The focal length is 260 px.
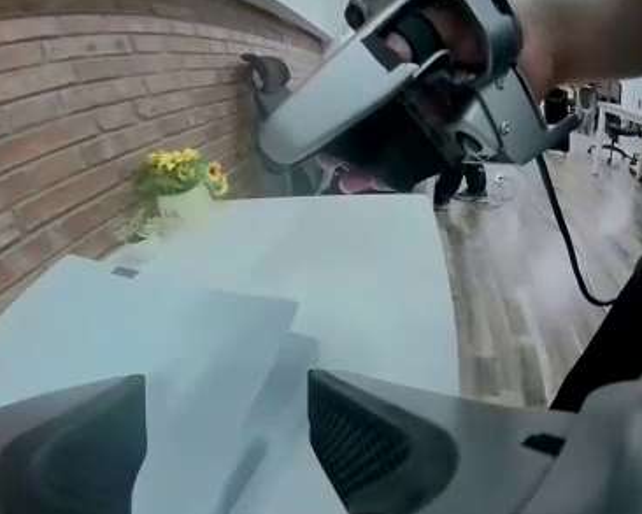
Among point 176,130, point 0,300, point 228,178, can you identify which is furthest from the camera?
point 228,178

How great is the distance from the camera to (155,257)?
41.5 cm

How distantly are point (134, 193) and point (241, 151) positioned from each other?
0.55 metres

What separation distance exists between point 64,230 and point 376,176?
21.17 inches

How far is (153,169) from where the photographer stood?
0.44 meters

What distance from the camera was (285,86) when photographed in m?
1.09

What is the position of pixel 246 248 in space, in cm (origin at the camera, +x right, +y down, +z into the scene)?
(-12.5, -1.5, 43.8)

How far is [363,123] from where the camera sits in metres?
0.15

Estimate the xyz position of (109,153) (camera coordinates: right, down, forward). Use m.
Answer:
(-0.442, -0.231, 0.423)

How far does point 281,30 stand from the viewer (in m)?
1.31

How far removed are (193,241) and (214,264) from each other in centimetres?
10.0

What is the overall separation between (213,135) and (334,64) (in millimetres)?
832

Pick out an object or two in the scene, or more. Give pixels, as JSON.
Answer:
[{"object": "folder", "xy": [134, 323]}]

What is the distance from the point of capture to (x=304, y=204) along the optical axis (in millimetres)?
576

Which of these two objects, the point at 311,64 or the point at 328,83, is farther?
the point at 311,64

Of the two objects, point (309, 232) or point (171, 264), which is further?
point (309, 232)

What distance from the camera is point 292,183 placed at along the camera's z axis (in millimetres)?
1179

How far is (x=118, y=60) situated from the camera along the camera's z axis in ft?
1.31
